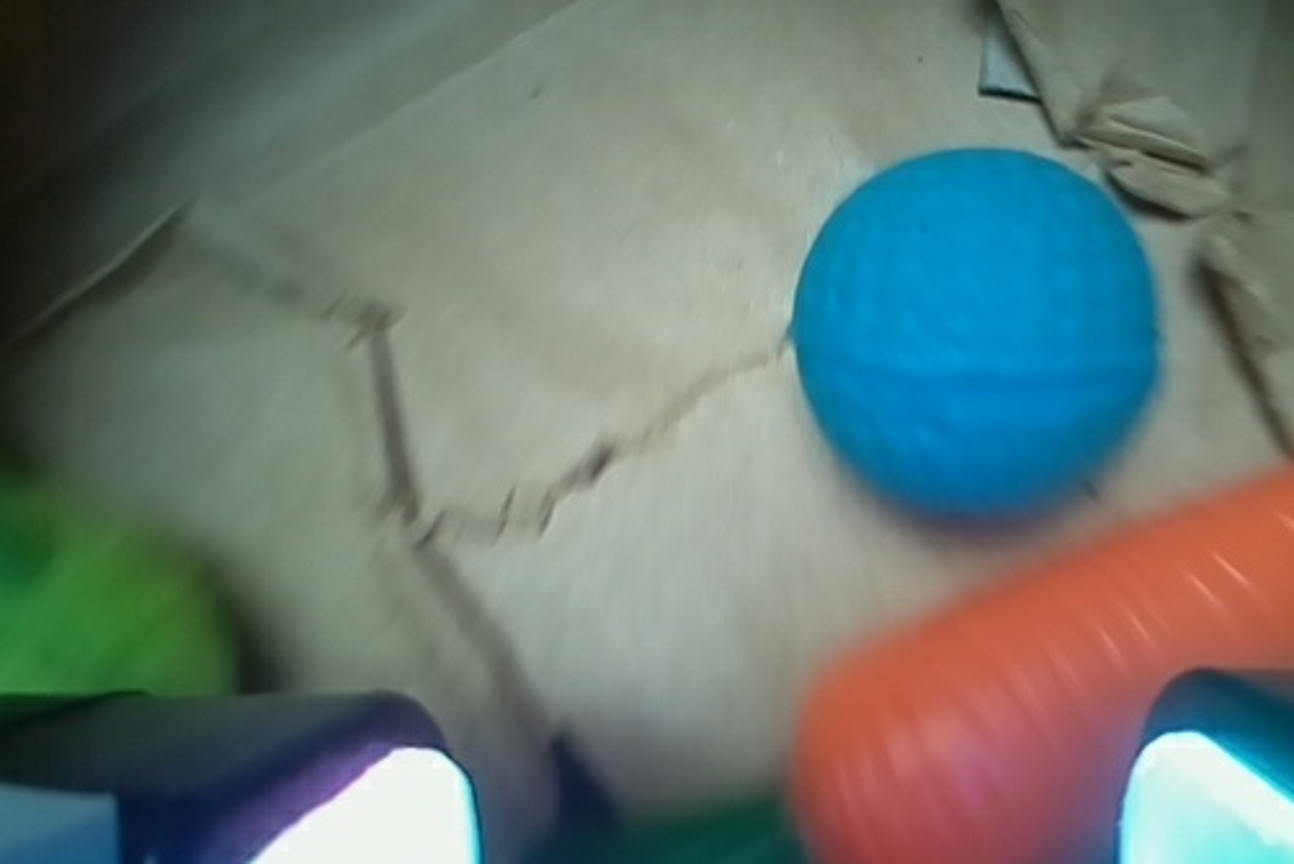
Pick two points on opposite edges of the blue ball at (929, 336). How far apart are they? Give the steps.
Real size ≈ 4.0 cm
Edge pixels: (792, 336), (1158, 336)
Size in pixels = 1158 − 792 = 366 px
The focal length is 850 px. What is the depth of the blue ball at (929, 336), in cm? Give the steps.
Depth = focal length × real size ÷ size in pixels = 850 × 4.0 ÷ 366 = 9.3 cm
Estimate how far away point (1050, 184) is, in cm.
9.1
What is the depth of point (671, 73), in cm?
12.3
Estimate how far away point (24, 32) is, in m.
0.109
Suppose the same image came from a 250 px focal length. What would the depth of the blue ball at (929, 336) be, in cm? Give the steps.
Depth = focal length × real size ÷ size in pixels = 250 × 4.0 ÷ 366 = 2.7 cm
